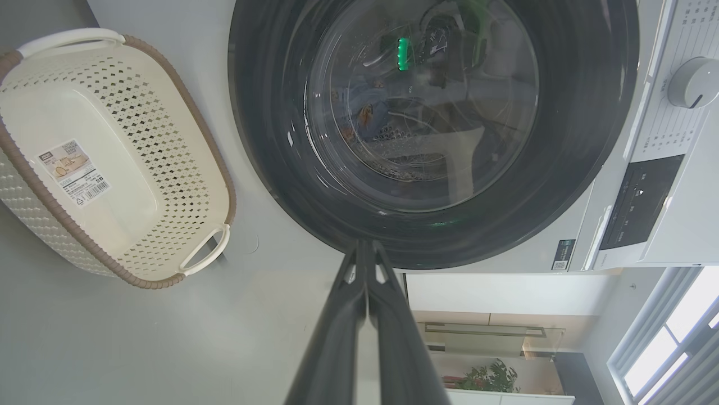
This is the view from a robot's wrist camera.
Pixel (212, 40) is how far from the camera? Round it. Tell me briefly. The distance from the camera to pixel (212, 40) is 14 in.
Pixel (311, 129) is how far from the camera? Round it. Tell me briefly. The distance from the camera to pixel (311, 129) is 16 in.
Pixel (305, 195) is how far from the camera? Round it. Tell me briefly. The distance from the camera to pixel (305, 195) is 17 in.
Pixel (658, 97) is how far from the camera? Round it. Tell me briefly. The distance from the camera to pixel (658, 97) is 13 in.
Pixel (187, 32) is how far from the camera? Round it. Tell me briefly. The distance from the camera to pixel (187, 32) is 14 in.
